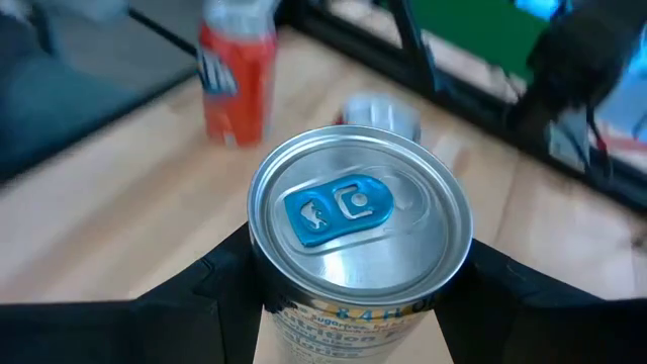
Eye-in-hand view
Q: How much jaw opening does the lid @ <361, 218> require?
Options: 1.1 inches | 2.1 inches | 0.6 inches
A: 2.1 inches
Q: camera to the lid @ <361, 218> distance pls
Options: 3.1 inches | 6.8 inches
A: 3.1 inches
